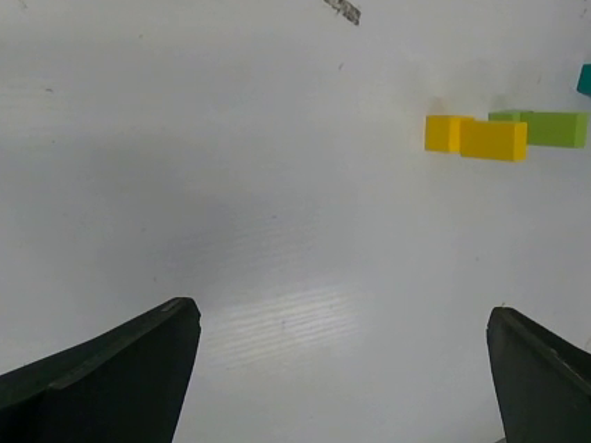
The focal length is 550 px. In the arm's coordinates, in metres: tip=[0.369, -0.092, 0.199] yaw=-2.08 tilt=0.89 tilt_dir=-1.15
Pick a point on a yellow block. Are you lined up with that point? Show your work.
Yellow block: pixel (498, 140)
Where the gripper would land if it went straight down: (149, 226)
Offset right in the image ~ 0.210 m
Offset up in the image ~ 0.046 m
Image right, in the arm's axes = (cos(yaw), sin(yaw)) = (cos(-2.08), sin(-2.08)) = (-0.487, -0.873)
Image up, in the arm's axes = (-sin(yaw), cos(yaw)) = (0.873, -0.487)
Move = offset right * image right + offset up * image up = 0.210 * (-0.487, -0.873) + 0.046 * (0.873, -0.487) = (-0.062, -0.206) m
New position = tip + move = (0.369, -0.092) + (-0.062, -0.206) = (0.307, -0.298) m
Distance to move = sqrt((-0.062)**2 + (-0.206)**2) = 0.215 m
Lined up (within 0.02 m)? 0.215 >= 0.02, so no
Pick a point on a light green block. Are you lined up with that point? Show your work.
Light green block: pixel (551, 129)
Where the gripper would land if it went straight down: (149, 226)
Offset right in the image ~ 0.276 m
Offset up in the image ~ 0.055 m
Image right, in the arm's axes = (cos(yaw), sin(yaw)) = (cos(-2.08), sin(-2.08)) = (-0.487, -0.873)
Image up, in the arm's axes = (-sin(yaw), cos(yaw)) = (0.873, -0.487)
Move = offset right * image right + offset up * image up = 0.276 * (-0.487, -0.873) + 0.055 * (0.873, -0.487) = (-0.086, -0.268) m
New position = tip + move = (0.369, -0.092) + (-0.086, -0.268) = (0.283, -0.360) m
Distance to move = sqrt((-0.086)**2 + (-0.268)**2) = 0.281 m
Lined up (within 0.02 m)? 0.281 >= 0.02, so no
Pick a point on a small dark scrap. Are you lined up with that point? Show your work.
Small dark scrap: pixel (348, 11)
Where the gripper would land if it went straight down: (149, 226)
Offset right in the image ~ 0.130 m
Offset up in the image ~ 0.125 m
Image right, in the arm's axes = (cos(yaw), sin(yaw)) = (cos(-2.08), sin(-2.08)) = (-0.487, -0.873)
Image up, in the arm's axes = (-sin(yaw), cos(yaw)) = (0.873, -0.487)
Move = offset right * image right + offset up * image up = 0.130 * (-0.487, -0.873) + 0.125 * (0.873, -0.487) = (0.046, -0.174) m
New position = tip + move = (0.369, -0.092) + (0.046, -0.174) = (0.415, -0.266) m
Distance to move = sqrt(0.046**2 + (-0.174)**2) = 0.180 m
Lined up (within 0.02 m)? 0.180 >= 0.02, so no
